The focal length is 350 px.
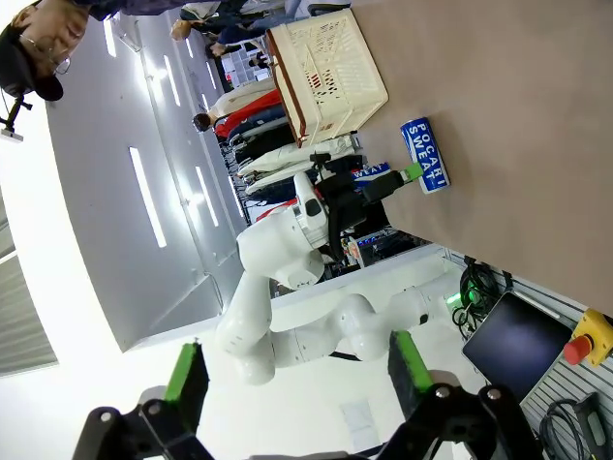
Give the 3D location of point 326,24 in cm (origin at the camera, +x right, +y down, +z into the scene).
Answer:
(4.7, -46.7, 69.4)

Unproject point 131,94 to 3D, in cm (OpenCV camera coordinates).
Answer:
(-211.1, -164.8, 360.6)

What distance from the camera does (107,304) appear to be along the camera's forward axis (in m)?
2.127

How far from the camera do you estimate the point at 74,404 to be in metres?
2.084

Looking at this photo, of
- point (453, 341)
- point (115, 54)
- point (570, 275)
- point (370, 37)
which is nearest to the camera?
point (570, 275)

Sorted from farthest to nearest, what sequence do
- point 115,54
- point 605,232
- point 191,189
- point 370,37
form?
point 191,189
point 115,54
point 370,37
point 605,232

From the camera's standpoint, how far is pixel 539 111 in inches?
11.66

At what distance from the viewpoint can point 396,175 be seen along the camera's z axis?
53.4 centimetres

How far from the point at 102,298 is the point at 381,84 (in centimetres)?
222.0

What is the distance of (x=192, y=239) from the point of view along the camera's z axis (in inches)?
177.25

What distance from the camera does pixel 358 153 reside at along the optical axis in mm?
2061

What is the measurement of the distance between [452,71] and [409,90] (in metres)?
0.181

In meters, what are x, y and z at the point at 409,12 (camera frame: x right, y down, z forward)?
(0.167, -0.356, 0.472)

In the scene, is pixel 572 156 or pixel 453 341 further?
pixel 453 341

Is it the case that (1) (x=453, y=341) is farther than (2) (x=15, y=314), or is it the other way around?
(2) (x=15, y=314)

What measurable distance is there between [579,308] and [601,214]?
0.335 meters

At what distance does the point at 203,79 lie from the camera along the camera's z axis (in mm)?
7146

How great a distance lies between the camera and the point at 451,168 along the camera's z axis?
0.563 meters

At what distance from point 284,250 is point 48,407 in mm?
3038

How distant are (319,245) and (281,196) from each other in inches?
63.27

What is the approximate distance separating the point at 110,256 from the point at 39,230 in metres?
0.611

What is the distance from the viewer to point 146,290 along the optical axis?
2.787m

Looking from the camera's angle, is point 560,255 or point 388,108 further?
point 388,108
